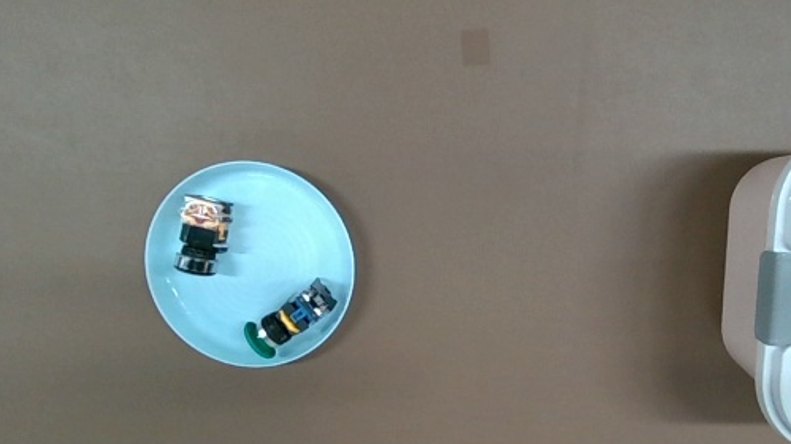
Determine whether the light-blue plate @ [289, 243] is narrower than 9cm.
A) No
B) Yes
A
